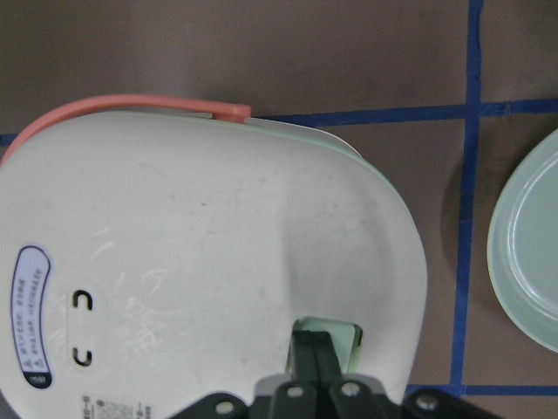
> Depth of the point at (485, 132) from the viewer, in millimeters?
300
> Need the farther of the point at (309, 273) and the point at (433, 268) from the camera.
point at (433, 268)
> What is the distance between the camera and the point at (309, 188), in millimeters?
142
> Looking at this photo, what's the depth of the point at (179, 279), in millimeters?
149
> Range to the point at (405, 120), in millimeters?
304
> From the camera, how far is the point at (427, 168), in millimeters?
311
